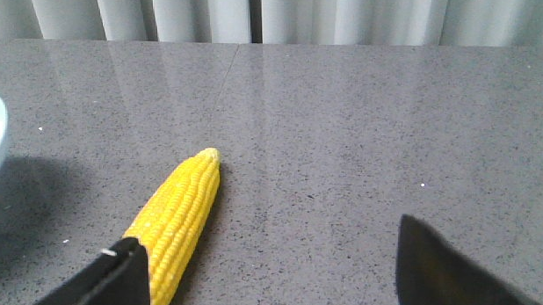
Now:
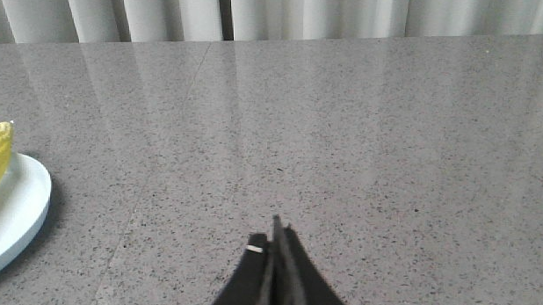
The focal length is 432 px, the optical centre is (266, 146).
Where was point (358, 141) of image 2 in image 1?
[391, 167]
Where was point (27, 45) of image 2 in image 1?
[55, 41]
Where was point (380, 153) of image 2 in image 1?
[415, 182]
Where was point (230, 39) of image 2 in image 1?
[259, 41]
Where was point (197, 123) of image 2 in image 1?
[225, 138]
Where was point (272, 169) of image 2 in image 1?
[303, 195]
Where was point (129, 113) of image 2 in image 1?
[157, 124]
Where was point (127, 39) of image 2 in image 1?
[155, 39]
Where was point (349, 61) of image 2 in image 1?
[382, 72]
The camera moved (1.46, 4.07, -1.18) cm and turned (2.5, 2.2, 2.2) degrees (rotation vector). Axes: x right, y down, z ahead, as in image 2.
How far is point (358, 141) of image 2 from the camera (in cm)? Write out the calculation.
Same point in image 1: (391, 167)
Lens distortion: small
Without the rotation = (391, 167) rotated by (-2.5, -2.2, -2.2) degrees = (375, 181)
Shift in y = 181 − 141 = 40 px
Pixels from centre = 181 − 146 = 35 px
Depth = (focal length × move down − pixels from centre × move ahead) ÷ shift = (432 × 4.07 − 35 × (-1.18)) ÷ 40 = (1758.24 − (-41.3)) ÷ 40 = 1799.54 ÷ 40 = 45.0 cm
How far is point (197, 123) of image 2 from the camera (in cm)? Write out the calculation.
Same point in image 1: (225, 138)
Lens distortion: small
Without the rotation = (225, 138) rotated by (-2.5, -2.2, -2.2) degrees = (208, 159)
Shift in y = 159 − 123 = 36 px
Pixels from centre = 159 − 146 = 13 px
Depth = (focal length × move down − pixels from centre × move ahead) ÷ shift = (432 × 4.07 − 13 × (-1.18)) ÷ 36 = (1758.24 − (-15.34)) ÷ 36 = 1773.58 ÷ 36 = 49.3 cm
